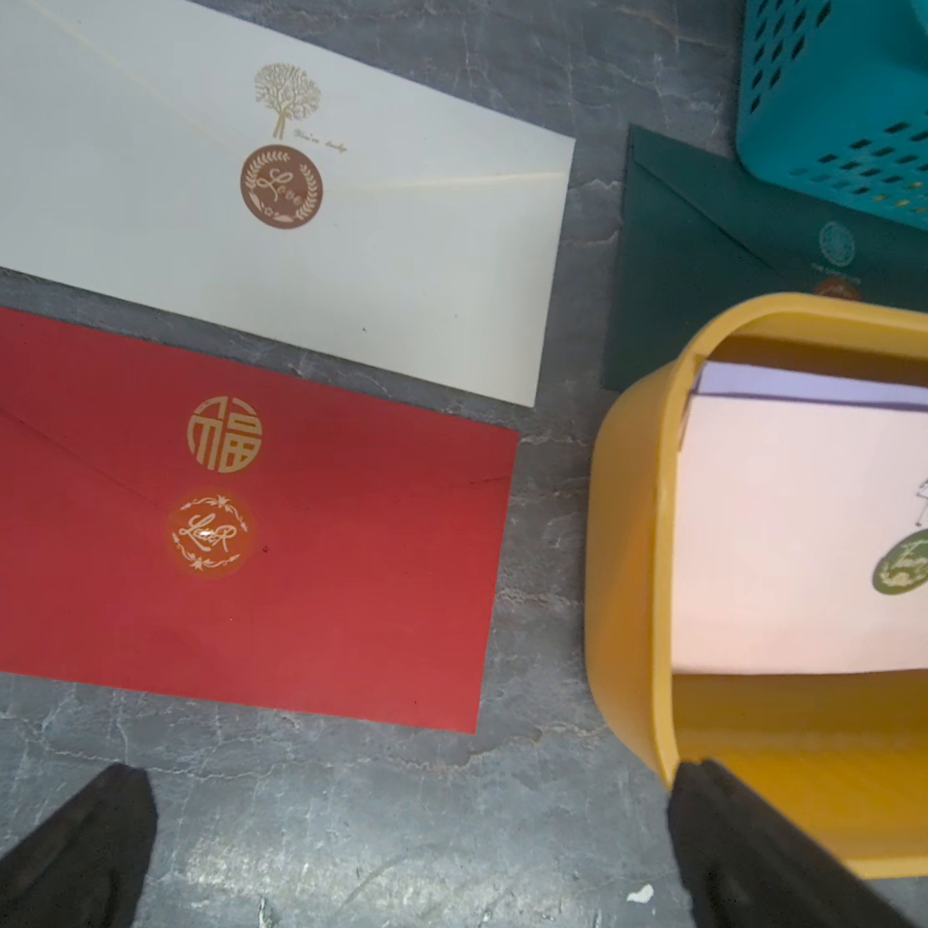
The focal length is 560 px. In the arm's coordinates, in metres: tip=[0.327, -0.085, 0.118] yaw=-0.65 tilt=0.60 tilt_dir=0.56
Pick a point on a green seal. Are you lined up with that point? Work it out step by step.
Green seal: at (918, 555)
Where the gripper would land if lowered vertically: (338, 643)
Gap right in the picture ≈ 0.201 m
Gap up in the picture ≈ 0.028 m
Picture right, in the arm's axes = (cos(yaw), sin(yaw)) = (cos(-0.65), sin(-0.65)) = (0.796, -0.605)
Picture up, in the arm's axes = (-sin(yaw), cos(yaw)) = (0.605, 0.796)
Move = gap right × picture right + gap up × picture up = 0.201 × (0.796, -0.605) + 0.028 × (0.605, 0.796) = (0.177, -0.099) m
Goal = tip + move = (0.327, -0.085) + (0.177, -0.099) = (0.504, -0.184) m
Distance to move = √(0.177² + (-0.099)²) = 0.203 m
Lined up (within 0.02 m)? 0.203 ≥ 0.02, so no
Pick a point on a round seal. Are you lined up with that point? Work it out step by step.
Round seal: at (283, 190)
Where the gripper would land if lowered vertically: (338, 643)
Gap right in the picture ≈ -0.021 m
Gap up in the picture ≈ 0.157 m
Picture right, in the arm's axes = (cos(yaw), sin(yaw)) = (cos(-0.65), sin(-0.65)) = (0.796, -0.605)
Picture up, in the arm's axes = (-sin(yaw), cos(yaw)) = (0.605, 0.796)
Move = gap right × picture right + gap up × picture up = -0.021 × (0.796, -0.605) + 0.157 × (0.605, 0.796) = (0.078, 0.138) m
Goal = tip + move = (0.327, -0.085) + (0.078, 0.138) = (0.405, 0.053) m
Distance to move = √(0.078² + 0.138²) = 0.159 m
Lined up (within 0.02 m)? 0.159 ≥ 0.02, so no
